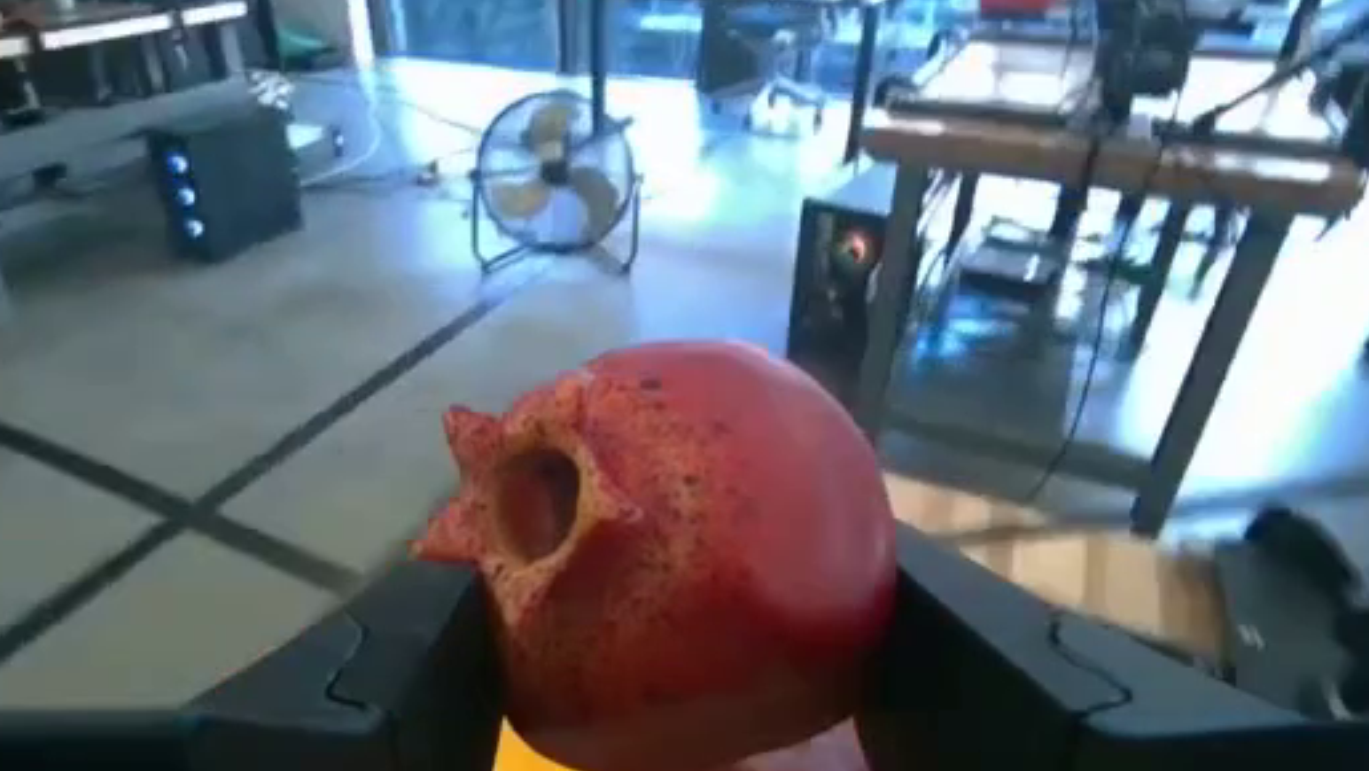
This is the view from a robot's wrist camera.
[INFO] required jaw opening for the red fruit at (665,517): 1.5 inches
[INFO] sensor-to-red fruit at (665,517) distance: 3.0 inches
